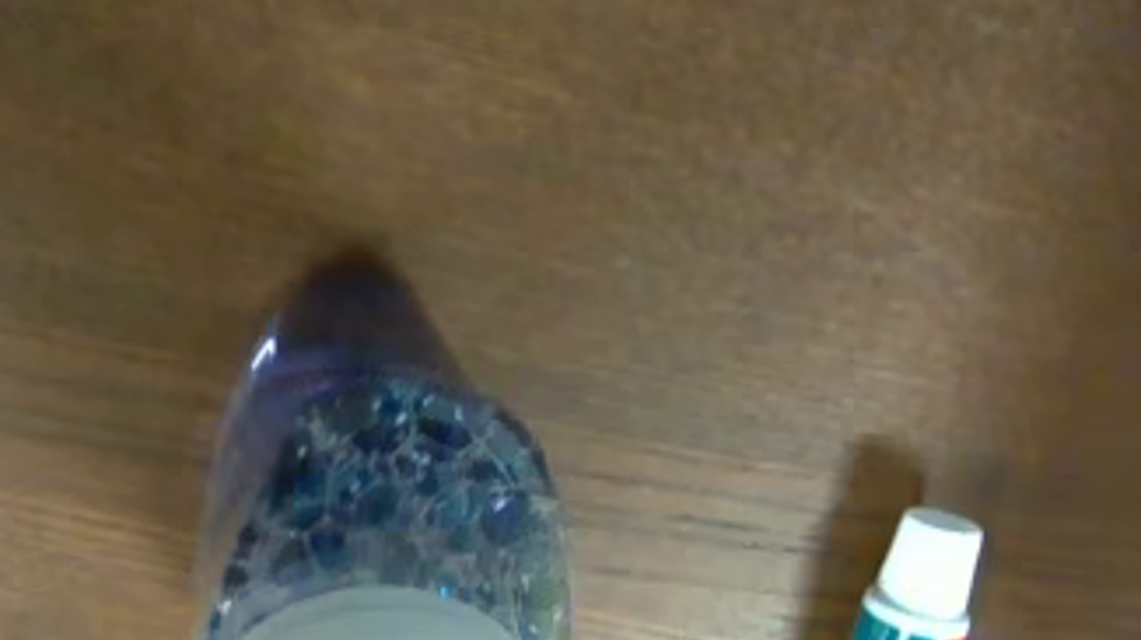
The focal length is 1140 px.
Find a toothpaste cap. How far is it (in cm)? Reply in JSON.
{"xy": [932, 561], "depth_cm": 23.7}
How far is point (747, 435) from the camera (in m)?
0.242
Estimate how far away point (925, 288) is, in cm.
23.8
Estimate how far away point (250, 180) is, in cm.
21.5
